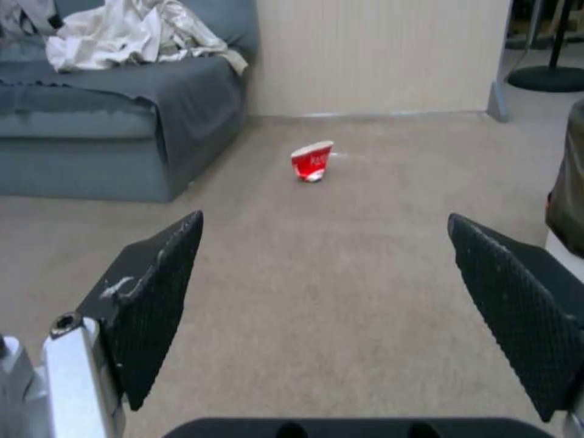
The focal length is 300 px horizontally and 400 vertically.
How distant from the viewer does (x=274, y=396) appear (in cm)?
43.7

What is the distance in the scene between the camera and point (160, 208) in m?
0.898

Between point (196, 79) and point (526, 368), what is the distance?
1053mm

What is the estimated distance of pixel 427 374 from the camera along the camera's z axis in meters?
0.452

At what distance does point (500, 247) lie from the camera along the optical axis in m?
0.092

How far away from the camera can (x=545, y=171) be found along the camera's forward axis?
3.093 feet

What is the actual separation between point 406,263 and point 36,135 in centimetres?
110.6

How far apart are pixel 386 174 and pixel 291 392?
70.1cm

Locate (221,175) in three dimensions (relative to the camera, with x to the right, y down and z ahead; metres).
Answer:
(-0.244, -0.122, 1.048)

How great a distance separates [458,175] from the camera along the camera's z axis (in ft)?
3.128

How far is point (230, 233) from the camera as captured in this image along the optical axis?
76.8 centimetres

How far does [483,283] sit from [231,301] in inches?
20.71

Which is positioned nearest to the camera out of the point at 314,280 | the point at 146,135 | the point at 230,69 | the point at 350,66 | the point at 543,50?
the point at 314,280

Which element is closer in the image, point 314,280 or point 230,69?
point 314,280

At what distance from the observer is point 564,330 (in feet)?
0.240

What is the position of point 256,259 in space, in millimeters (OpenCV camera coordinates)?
(-78, 65, 684)

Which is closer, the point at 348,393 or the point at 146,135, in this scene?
the point at 348,393

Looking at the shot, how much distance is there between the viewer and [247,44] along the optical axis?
1.347m

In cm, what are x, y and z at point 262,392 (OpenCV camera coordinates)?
(-4.2, 19.0, 44.2)

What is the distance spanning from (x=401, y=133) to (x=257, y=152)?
0.610 meters

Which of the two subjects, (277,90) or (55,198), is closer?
(55,198)

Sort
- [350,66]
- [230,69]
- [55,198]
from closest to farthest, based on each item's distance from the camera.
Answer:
[55,198]
[230,69]
[350,66]

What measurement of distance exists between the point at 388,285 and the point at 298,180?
0.458 metres
